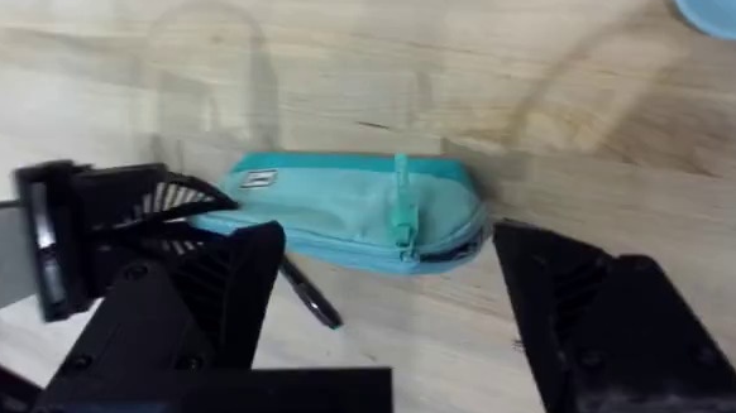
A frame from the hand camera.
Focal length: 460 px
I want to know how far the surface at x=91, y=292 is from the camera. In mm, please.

321 millimeters, roughly.

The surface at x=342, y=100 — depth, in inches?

I'd estimate 15.1 inches.

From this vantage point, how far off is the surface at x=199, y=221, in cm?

The depth is 34.4 centimeters.

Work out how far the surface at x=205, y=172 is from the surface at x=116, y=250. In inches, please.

Best guess: 6.2 inches.

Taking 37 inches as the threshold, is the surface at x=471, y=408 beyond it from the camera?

no

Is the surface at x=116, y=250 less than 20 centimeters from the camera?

no

